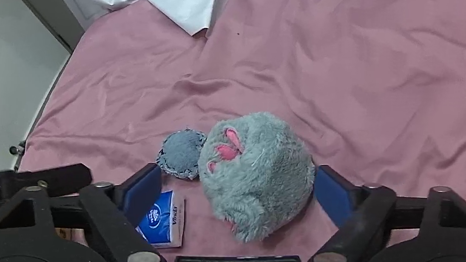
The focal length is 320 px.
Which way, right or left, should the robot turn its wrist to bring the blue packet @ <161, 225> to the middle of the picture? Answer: left
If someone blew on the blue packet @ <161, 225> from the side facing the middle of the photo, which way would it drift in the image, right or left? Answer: left
